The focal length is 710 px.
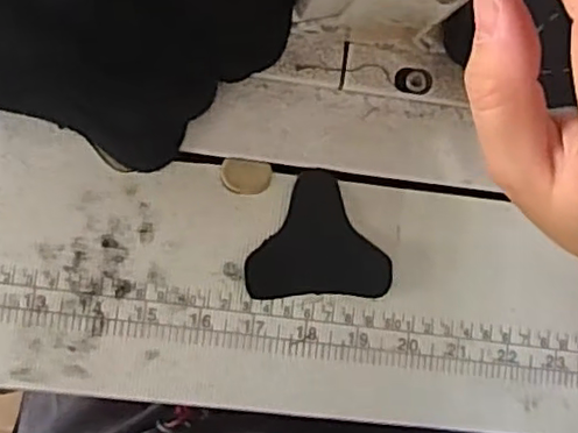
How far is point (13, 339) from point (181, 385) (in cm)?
8.0

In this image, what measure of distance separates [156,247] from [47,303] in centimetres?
5.6

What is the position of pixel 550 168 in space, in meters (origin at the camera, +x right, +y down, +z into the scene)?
(0.071, -0.013, 0.193)

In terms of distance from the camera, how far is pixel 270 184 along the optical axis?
34.9 centimetres

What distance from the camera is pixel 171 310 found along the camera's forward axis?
34.0cm

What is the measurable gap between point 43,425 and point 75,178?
0.233 meters

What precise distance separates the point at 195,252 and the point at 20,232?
0.081 metres

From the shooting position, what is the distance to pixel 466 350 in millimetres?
353

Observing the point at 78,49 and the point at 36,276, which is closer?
the point at 78,49

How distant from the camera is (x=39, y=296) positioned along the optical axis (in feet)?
1.095

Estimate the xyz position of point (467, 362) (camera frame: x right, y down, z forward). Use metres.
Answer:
(0.089, 0.073, 0.353)

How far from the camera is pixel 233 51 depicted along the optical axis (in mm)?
305

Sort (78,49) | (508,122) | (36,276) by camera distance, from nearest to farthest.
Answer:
1. (508,122)
2. (78,49)
3. (36,276)

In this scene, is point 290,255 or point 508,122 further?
point 290,255

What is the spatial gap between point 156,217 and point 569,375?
222mm

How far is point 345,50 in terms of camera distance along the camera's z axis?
1.113 ft

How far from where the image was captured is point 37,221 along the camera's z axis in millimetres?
336

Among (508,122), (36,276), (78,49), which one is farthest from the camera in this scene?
(36,276)

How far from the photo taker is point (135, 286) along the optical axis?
0.338 meters

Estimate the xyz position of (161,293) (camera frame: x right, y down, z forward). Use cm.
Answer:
(-6.1, 3.7, 34.0)

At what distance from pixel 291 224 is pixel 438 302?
0.083 metres

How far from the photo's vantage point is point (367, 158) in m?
0.352
